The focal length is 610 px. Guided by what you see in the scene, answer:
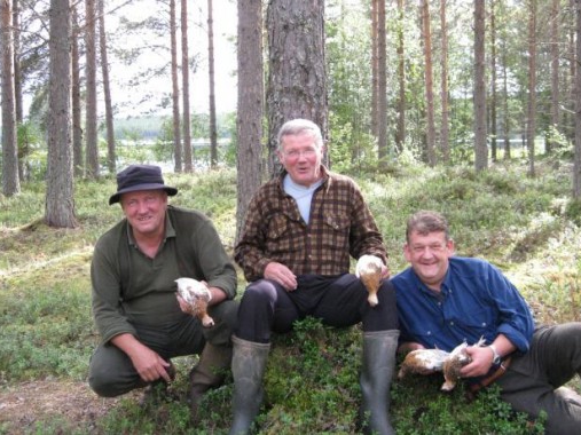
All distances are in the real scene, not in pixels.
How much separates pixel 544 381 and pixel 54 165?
1193cm

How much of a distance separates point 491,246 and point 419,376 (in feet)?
22.1

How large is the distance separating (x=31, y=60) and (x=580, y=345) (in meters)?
23.3

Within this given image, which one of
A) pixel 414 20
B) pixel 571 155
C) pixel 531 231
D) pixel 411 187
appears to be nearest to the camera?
pixel 531 231

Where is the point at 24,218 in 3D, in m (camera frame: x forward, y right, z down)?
(15.28, -6.57, 0.01)

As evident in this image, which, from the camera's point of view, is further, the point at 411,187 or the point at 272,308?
the point at 411,187

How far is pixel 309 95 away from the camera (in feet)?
17.8

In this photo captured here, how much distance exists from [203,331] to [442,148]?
85.4 ft

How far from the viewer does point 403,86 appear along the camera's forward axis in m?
28.1

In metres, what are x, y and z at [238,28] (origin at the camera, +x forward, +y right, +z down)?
(9.76, -0.82, -3.04)

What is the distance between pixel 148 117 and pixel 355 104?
437 inches

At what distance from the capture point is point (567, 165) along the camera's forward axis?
27.6m

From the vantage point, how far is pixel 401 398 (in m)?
3.97

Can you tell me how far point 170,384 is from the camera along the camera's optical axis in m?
4.60

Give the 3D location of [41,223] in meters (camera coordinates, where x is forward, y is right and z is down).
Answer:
(13.64, -5.49, 0.14)

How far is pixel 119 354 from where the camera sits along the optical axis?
3998 millimetres

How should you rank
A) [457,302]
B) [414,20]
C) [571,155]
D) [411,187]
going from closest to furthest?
[457,302] → [411,187] → [414,20] → [571,155]

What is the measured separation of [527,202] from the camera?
13032mm

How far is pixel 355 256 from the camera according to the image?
14.0ft

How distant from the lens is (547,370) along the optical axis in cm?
368

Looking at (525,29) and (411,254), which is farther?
(525,29)

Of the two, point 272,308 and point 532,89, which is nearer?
point 272,308

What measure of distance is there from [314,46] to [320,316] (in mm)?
2549
